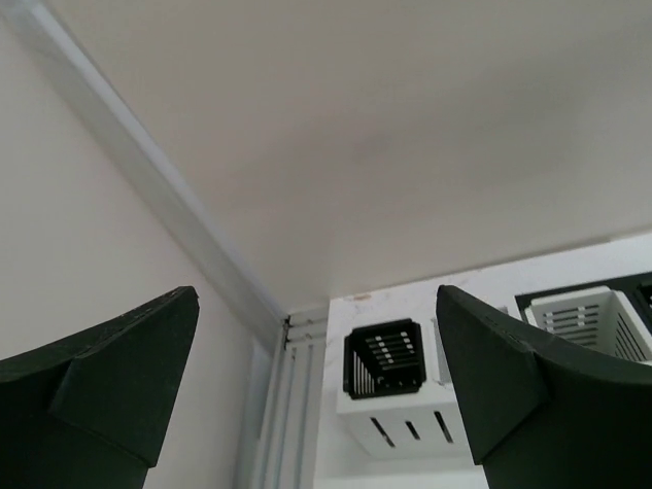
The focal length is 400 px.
estimated depth of the surface at (296, 424) ... 558 millimetres
distance camera to the surface at (128, 420) ... 101 millimetres
farther from lens, the surface at (584, 309) or the surface at (192, 114) ... the surface at (192, 114)
